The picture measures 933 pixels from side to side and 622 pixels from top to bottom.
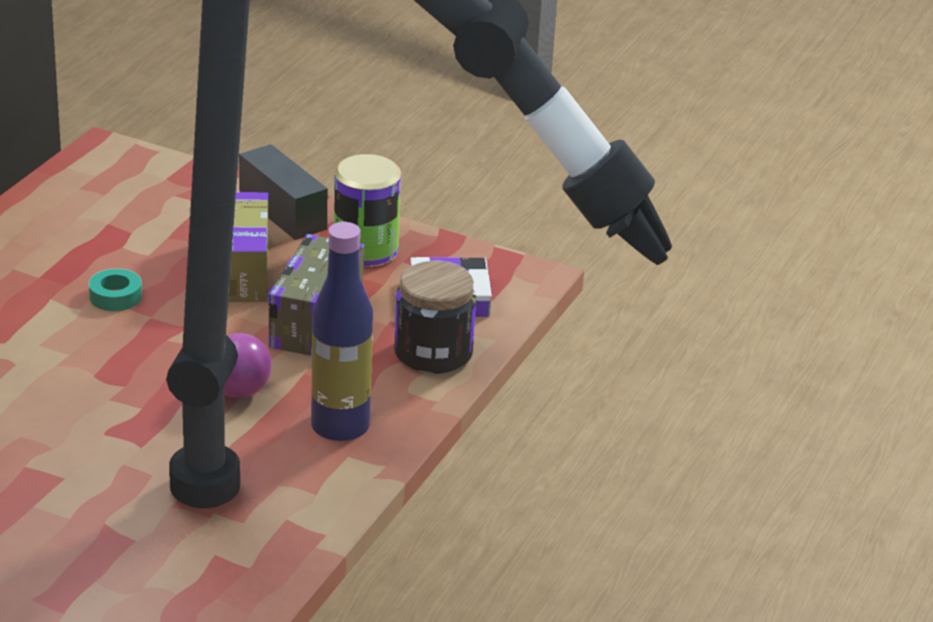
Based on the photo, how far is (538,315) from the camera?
7.958 feet

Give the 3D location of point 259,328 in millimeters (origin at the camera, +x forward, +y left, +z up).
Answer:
(2379, 224, -18)

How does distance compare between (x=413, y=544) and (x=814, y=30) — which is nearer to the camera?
(x=413, y=544)

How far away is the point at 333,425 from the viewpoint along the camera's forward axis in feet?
7.242

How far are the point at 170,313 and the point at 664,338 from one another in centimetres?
128.7

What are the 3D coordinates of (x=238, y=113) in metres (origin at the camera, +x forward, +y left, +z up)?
(1.898, 0.197, 0.171)

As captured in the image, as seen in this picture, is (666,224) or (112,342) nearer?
(112,342)

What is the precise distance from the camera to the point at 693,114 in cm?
414.5

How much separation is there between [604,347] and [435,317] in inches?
48.51

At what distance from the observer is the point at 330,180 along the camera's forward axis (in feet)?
12.714

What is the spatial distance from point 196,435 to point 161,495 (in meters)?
0.087

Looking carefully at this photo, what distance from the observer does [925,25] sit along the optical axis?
4.511 meters

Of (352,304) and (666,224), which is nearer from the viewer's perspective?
(352,304)

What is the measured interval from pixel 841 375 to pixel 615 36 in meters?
1.190

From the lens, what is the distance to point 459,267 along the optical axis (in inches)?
91.40

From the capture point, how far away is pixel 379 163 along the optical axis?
2467 mm

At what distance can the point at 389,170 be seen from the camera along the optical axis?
2455mm

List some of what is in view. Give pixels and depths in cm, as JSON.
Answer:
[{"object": "jar", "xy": [434, 317], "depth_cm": 227.7}]
